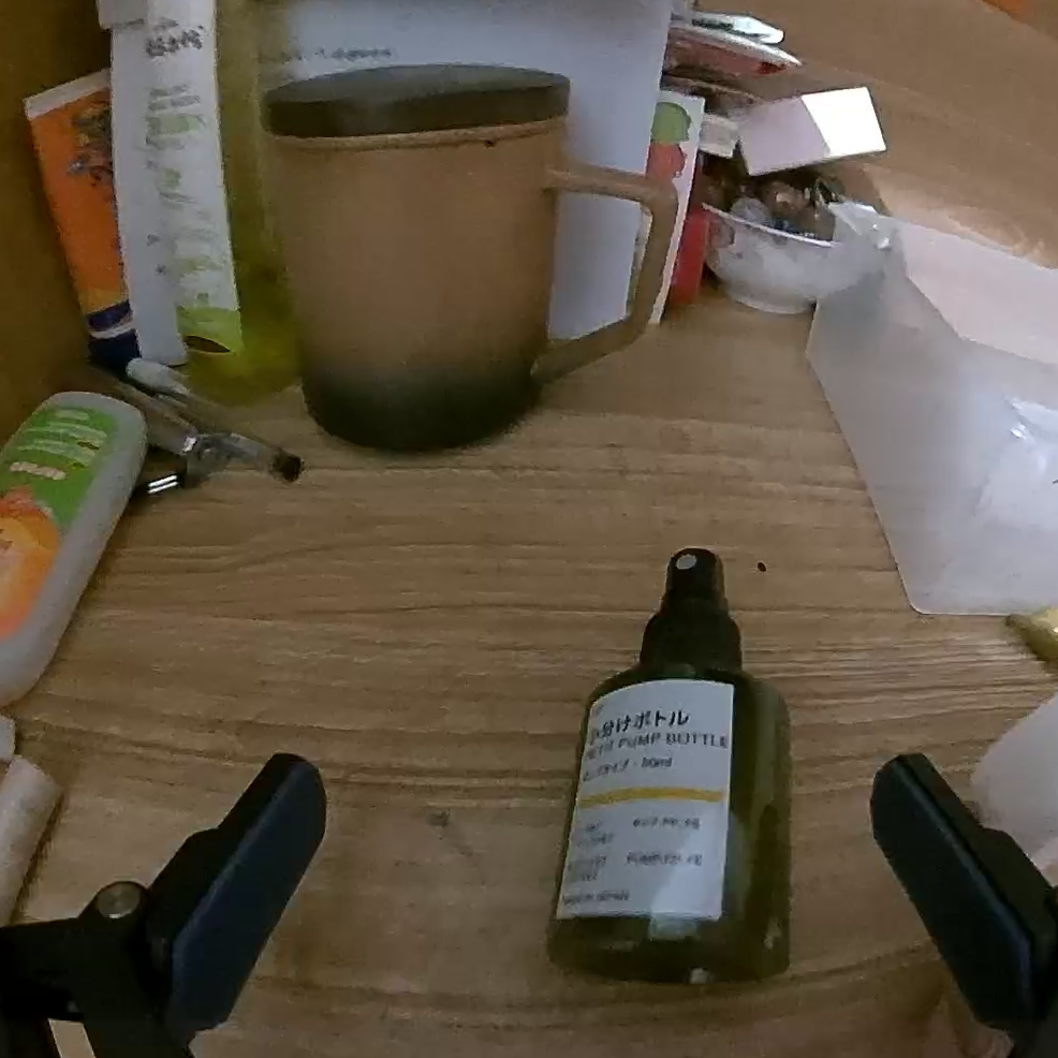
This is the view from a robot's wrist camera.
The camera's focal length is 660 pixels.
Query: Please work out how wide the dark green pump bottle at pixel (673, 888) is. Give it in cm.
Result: 4 centimeters
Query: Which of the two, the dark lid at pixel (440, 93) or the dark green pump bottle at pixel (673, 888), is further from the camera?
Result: the dark lid
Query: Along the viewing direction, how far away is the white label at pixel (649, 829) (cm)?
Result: 9 centimeters
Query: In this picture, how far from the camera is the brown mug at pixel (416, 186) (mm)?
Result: 137 millimeters
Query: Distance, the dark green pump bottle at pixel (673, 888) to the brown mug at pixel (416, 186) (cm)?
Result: 16 centimeters
